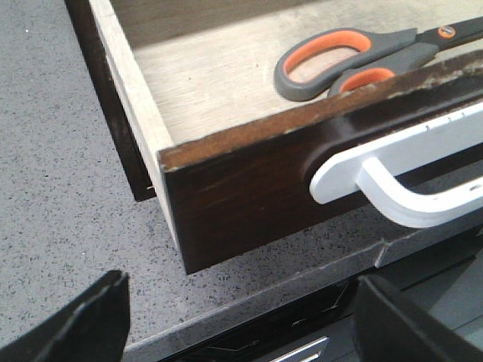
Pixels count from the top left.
If the gripper wants to steer clear of the white handle near (422, 209), which way should it move laterally? left
As seen in the frame, should the white handle near (422, 209) be carried up or down to reach the scissors near (343, 59)? up
Moving the white handle near (422, 209) so it sits at the scissors near (343, 59): farther from the camera, or closer to the camera? farther
Image-frame direction for moving the scissors near (343, 59) into line with the gripper: left or right? left
